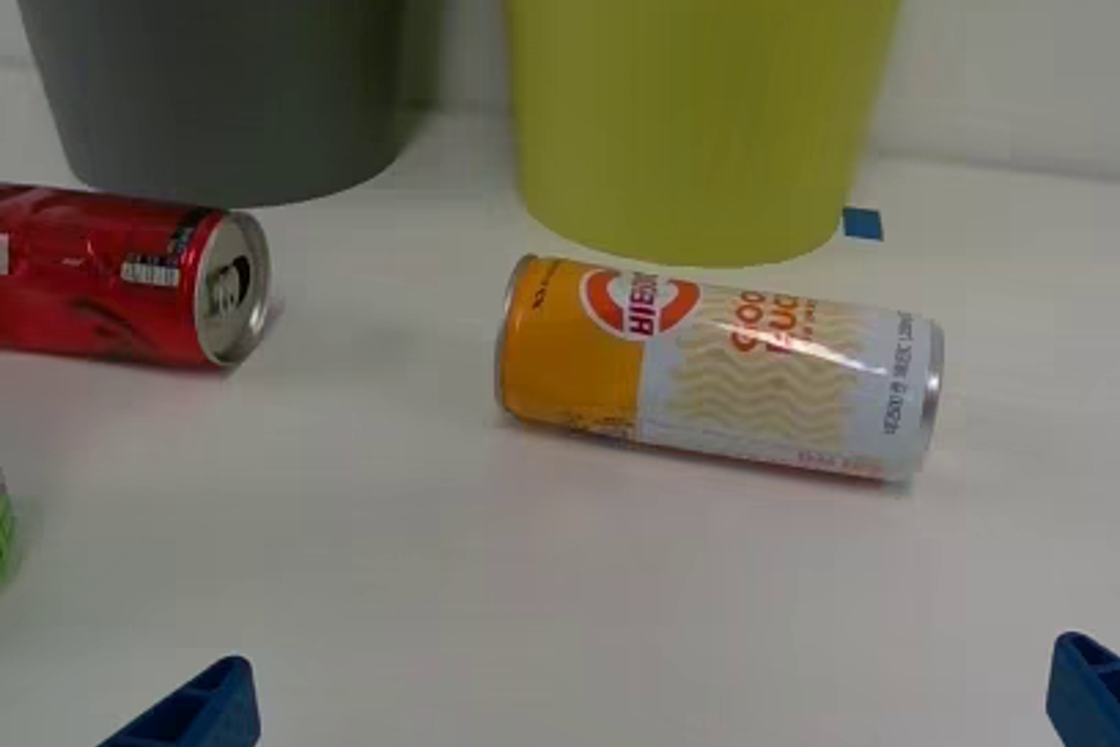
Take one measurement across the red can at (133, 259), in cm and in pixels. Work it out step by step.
Physical span ≈ 5.2 cm
Endpoints: (123, 357), (139, 201)
Apparent span = √((139 - 123)² + (357 - 201)²) = 157 px
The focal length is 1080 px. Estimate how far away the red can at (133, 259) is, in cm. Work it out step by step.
Distance from the camera = focal length · physical span / apparent span = 1080 · 5.2 / 157 = 35.8 cm
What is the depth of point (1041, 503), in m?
0.344
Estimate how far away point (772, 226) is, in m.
0.473
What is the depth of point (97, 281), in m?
0.342
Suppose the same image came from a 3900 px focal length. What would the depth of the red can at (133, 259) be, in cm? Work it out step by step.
Distance from the camera = focal length · physical span / apparent span = 3900 · 5.2 / 157 = 129.2 cm
